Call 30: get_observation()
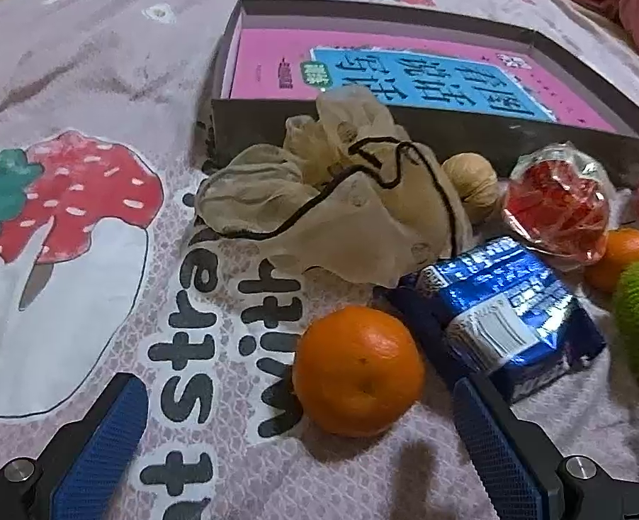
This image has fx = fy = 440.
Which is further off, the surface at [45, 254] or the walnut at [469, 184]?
The walnut at [469, 184] is deeper.
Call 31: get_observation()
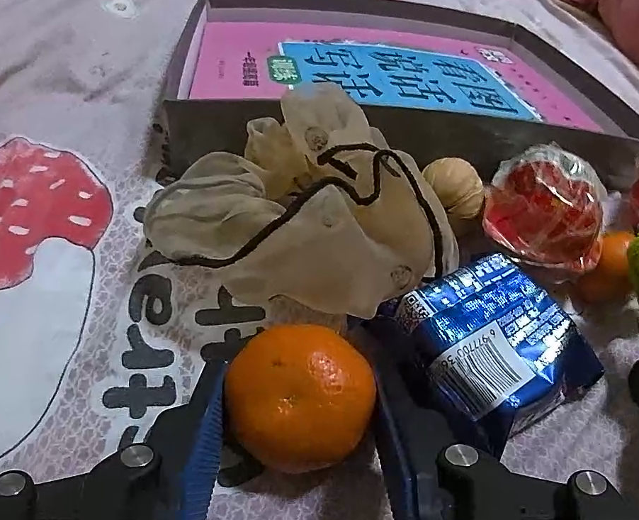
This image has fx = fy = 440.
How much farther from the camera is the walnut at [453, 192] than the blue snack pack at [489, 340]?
The gap is 1.7 in.
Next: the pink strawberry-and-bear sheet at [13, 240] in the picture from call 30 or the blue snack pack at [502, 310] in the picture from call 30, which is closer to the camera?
The blue snack pack.
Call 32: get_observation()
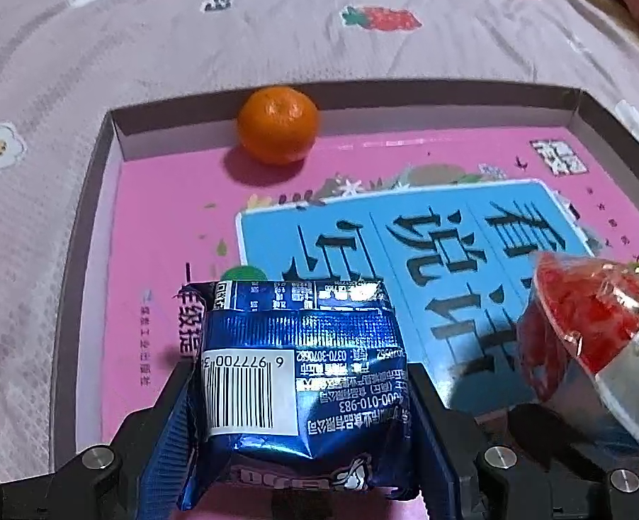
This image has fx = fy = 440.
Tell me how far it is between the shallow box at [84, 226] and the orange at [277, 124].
About 3.8 in.
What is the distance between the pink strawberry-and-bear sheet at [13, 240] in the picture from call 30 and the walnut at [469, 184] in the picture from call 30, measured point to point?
About 8.1 in, straight-line.
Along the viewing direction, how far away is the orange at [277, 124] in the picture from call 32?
Roughly 7.6 in from the viewpoint.
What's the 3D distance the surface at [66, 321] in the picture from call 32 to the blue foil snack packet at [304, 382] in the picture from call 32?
Straight line: 3.3 in.
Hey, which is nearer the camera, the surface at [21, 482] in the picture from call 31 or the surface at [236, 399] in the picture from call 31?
The surface at [21, 482] in the picture from call 31, I think.
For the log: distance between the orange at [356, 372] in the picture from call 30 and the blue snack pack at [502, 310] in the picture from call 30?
Roughly 2.2 in in a straight line.
